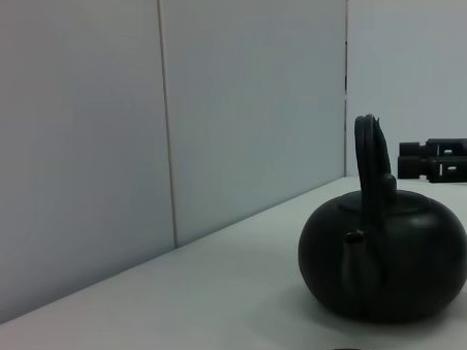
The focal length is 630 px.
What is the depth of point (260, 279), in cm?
58.8
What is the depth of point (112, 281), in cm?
59.9
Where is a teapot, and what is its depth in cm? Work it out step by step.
Pixel: (384, 257)
Opposite edges: (308, 288), (423, 195)
Span in the image = sqrt((423 - 308)**2 + (288 - 195)**2) = 148 px
Real span ~ 11.5 cm
Distance = focal length * real span / span in the image = 630 * 11.5 / 148 = 49.0 cm
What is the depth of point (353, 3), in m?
0.932
